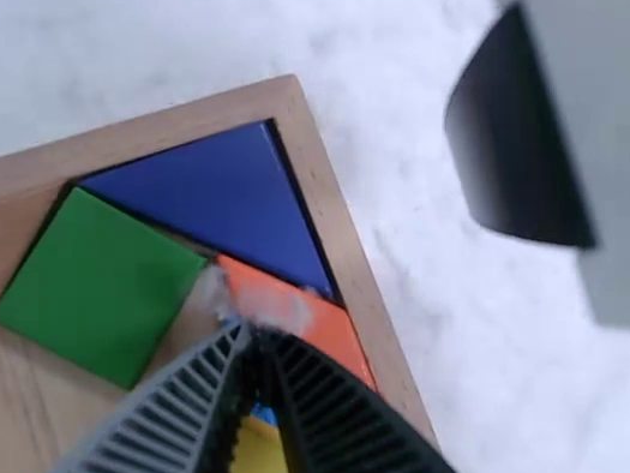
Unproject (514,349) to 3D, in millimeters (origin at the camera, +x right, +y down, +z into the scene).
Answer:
(49, 28, 139)

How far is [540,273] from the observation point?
5.56 inches

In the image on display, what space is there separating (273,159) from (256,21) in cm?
3.6

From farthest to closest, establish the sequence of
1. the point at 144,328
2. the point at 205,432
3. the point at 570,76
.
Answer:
the point at 144,328, the point at 205,432, the point at 570,76

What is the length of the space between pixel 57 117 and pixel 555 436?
14.2cm

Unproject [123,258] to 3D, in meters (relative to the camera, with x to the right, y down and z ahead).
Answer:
(-0.041, 0.005, 0.114)

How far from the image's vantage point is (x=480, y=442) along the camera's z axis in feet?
0.445

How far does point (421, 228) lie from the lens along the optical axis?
136mm

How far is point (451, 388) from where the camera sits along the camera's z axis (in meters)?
0.135

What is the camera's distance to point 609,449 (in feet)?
0.469

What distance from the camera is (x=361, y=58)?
0.135 m

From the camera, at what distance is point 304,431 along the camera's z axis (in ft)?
0.297

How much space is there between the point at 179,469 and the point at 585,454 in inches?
4.28

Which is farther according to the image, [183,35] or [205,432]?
[183,35]

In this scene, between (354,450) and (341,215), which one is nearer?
(354,450)

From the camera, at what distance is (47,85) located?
121mm

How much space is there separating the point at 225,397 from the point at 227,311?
2.5cm

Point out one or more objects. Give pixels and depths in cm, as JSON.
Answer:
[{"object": "square wooden tray", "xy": [323, 190], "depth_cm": 12.7}, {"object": "green square", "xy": [95, 281], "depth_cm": 11.3}, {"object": "large blue triangle", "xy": [216, 190], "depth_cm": 12.0}]
